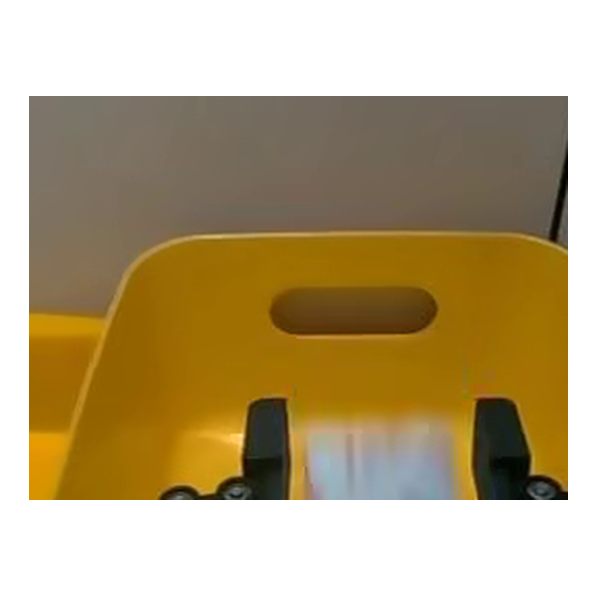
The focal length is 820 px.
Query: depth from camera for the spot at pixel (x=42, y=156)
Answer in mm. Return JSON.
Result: {"estimate_mm": 361}
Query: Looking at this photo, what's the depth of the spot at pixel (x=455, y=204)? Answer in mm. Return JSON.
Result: {"estimate_mm": 371}
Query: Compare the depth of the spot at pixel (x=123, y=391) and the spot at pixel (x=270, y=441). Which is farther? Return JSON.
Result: {"estimate": "spot at pixel (x=123, y=391)"}
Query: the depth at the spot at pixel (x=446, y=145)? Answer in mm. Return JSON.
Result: {"estimate_mm": 352}
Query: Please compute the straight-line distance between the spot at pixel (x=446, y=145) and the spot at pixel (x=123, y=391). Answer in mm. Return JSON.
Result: {"estimate_mm": 173}
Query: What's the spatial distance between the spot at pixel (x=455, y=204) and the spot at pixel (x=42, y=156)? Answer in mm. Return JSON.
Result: {"estimate_mm": 186}
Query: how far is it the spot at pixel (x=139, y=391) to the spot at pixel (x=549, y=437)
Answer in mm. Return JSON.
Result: {"estimate_mm": 192}
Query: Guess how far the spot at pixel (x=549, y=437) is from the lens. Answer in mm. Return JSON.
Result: {"estimate_mm": 386}
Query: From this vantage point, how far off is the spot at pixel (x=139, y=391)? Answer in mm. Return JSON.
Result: {"estimate_mm": 363}
